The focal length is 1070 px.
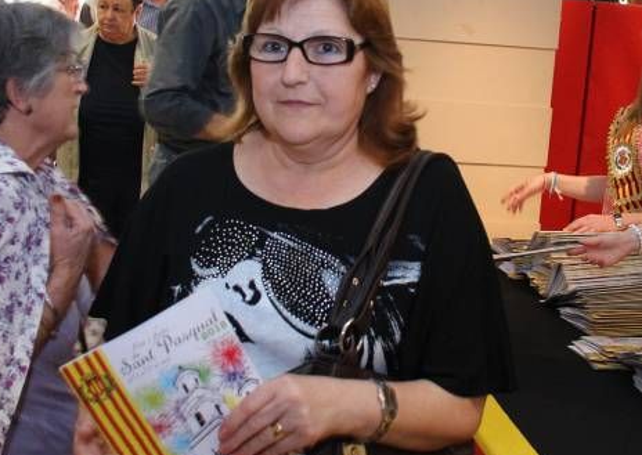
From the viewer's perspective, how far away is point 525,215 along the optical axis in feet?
13.3

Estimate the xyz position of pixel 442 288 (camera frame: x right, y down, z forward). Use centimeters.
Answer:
(16, 8, 139)

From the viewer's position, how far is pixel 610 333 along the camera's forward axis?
2449 millimetres

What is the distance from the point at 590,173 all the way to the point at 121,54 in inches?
77.5

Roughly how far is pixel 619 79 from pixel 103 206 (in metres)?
2.13

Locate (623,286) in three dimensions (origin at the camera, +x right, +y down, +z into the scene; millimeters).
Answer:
(724, 143, 2529)

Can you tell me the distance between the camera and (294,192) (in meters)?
1.44

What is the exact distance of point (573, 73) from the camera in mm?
4335

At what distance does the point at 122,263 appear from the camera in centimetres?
148

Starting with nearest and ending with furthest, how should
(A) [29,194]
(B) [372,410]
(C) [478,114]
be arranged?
1. (B) [372,410]
2. (A) [29,194]
3. (C) [478,114]

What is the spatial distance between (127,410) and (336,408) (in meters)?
0.25

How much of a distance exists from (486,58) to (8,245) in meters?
2.45

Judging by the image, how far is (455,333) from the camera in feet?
4.59

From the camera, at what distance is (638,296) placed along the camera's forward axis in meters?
2.51

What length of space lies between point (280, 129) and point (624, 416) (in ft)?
3.13

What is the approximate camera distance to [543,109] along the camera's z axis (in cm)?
392

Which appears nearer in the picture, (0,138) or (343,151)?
(343,151)

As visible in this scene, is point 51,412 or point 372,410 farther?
point 51,412

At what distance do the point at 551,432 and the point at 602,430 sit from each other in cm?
10

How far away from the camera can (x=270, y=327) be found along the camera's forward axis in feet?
4.55

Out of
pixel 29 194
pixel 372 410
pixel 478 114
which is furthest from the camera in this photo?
pixel 478 114

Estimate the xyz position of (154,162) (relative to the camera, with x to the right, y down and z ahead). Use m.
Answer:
(-0.53, -0.21, 3.43)
